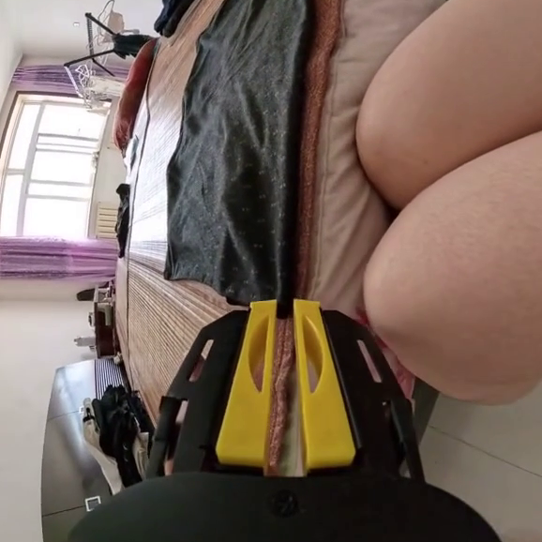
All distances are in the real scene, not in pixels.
Point x=100, y=153 and point x=349, y=149 sit about 5523 mm from each other.
By my estimate, point x=150, y=268 is 986 mm from the camera.
The distance from the camera to point x=471, y=377 is 169 mm.
